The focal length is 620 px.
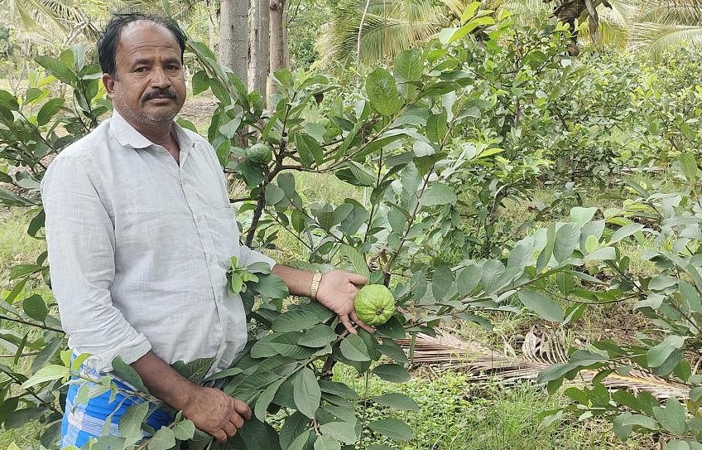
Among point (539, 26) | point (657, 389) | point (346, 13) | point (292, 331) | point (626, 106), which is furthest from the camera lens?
point (346, 13)

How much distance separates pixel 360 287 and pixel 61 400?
0.84m

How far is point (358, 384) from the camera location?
2751 mm

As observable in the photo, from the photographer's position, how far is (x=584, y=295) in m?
1.25

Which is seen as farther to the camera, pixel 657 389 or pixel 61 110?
pixel 657 389

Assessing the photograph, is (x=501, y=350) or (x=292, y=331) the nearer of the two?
(x=292, y=331)

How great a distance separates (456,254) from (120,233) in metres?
1.84

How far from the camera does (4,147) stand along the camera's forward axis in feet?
5.70

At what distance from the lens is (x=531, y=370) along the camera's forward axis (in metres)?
2.74

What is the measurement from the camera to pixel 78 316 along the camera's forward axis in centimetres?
120

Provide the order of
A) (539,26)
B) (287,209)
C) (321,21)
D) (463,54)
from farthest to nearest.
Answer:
(321,21)
(539,26)
(463,54)
(287,209)

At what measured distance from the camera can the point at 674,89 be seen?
562 centimetres

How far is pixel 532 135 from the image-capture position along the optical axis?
3218 millimetres

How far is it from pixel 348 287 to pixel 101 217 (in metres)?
0.51

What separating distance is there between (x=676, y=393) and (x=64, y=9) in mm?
13857

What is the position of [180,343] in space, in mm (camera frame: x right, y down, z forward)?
(-348, 243, 1310)

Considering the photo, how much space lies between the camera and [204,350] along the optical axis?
1332 millimetres

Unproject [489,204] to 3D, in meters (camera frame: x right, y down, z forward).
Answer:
(0.70, -0.10, 3.05)

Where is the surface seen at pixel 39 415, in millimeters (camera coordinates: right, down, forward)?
(-796, 487, 1666)

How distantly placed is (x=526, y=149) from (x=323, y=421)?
235cm

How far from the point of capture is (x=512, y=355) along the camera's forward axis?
2886 mm

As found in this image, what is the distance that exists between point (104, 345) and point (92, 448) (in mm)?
207

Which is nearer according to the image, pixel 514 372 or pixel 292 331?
pixel 292 331
